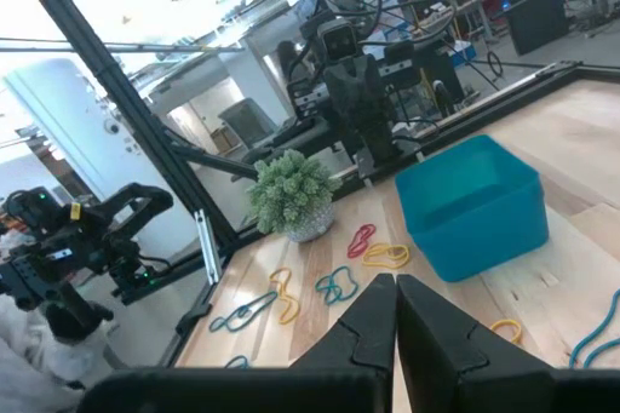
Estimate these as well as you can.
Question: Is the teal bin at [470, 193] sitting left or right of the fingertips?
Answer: right

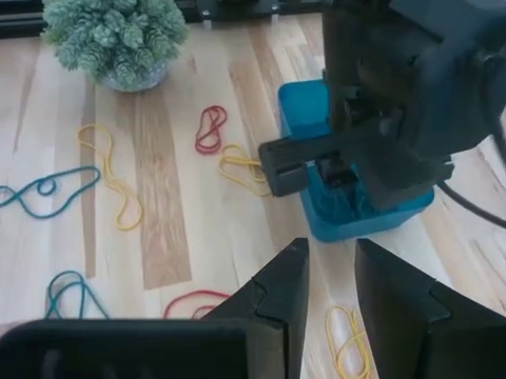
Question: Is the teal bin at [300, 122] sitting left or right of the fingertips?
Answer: left

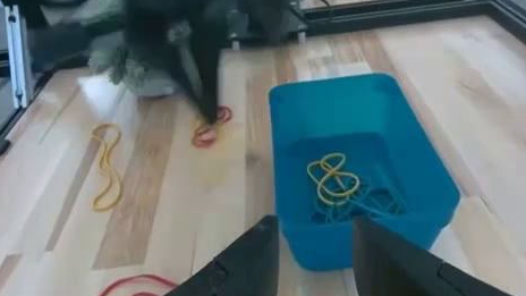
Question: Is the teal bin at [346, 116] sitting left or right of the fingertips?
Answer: right

